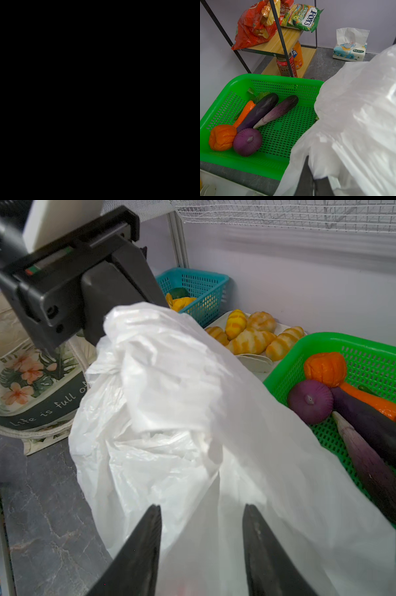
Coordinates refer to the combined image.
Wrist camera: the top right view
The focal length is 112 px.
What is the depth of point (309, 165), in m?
0.072
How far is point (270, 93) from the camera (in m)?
0.429
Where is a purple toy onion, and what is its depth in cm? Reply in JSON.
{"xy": [248, 142], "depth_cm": 31.0}
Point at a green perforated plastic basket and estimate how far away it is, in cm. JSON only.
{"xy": [236, 160], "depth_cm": 26.3}
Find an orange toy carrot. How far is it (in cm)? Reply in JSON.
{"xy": [244, 112], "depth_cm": 38.9}
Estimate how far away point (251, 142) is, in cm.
31.5
